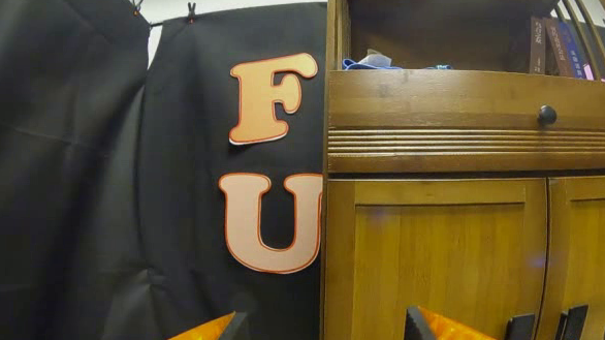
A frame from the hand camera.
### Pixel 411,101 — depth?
Looks like 14.6 in.

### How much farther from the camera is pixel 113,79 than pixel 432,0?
That's about 6.3 in.

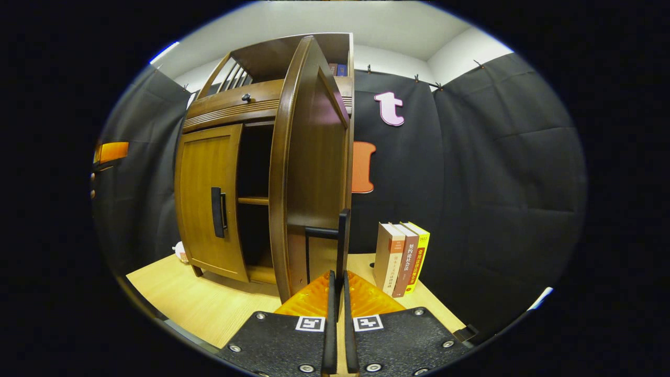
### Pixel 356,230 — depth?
Looks like 37.7 in.

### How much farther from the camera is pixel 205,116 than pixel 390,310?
That's about 11.2 in.

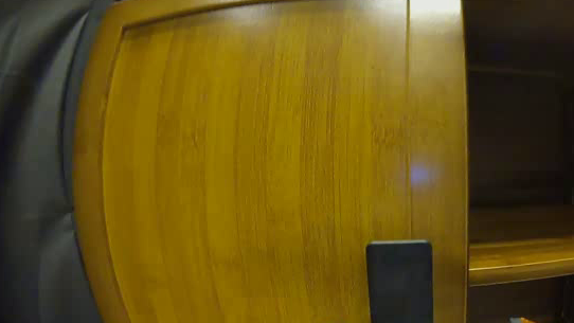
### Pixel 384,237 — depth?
Looks like 6.6 in.

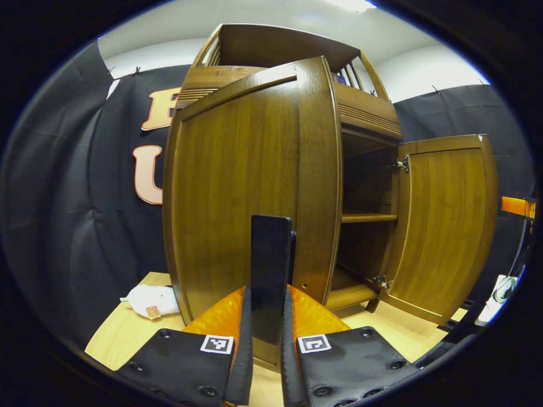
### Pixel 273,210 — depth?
Looks like 6.8 in.

